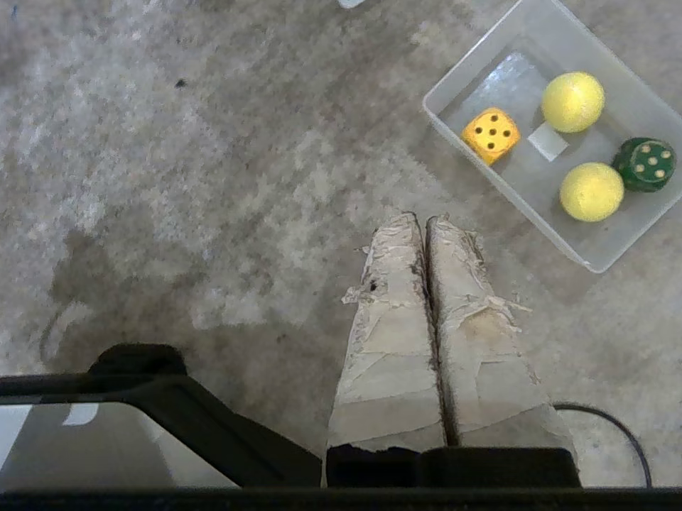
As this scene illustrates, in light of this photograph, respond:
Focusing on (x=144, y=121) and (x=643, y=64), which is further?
(x=144, y=121)

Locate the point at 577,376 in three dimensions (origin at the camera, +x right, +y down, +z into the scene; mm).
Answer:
(287, 147, 527)

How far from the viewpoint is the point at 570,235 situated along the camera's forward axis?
526mm

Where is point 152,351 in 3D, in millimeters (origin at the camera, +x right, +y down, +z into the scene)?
(-215, 110, 540)

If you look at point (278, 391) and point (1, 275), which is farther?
point (1, 275)

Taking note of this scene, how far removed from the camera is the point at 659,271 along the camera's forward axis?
51.1cm

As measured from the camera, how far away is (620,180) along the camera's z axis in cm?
46.9

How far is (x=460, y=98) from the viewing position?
550 mm

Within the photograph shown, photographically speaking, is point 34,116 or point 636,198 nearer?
point 636,198

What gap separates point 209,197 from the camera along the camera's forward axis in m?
0.60

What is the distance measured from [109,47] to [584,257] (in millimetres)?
662

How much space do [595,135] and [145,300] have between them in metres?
0.60

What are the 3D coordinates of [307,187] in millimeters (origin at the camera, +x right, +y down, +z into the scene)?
(-42, -86, 580)

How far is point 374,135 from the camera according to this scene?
1.858 feet

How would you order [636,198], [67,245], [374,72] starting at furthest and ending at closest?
[67,245]
[374,72]
[636,198]

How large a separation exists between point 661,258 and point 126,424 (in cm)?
57.8

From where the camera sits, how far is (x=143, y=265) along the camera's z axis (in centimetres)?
61.5

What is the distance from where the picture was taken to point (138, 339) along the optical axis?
0.62 metres

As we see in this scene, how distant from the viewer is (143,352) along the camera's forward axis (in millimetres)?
540

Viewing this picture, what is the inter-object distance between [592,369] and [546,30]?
1.318ft

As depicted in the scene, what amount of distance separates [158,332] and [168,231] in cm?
13.2

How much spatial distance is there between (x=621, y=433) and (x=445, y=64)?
50.0 cm

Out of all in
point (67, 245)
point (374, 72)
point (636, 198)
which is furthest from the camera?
point (67, 245)
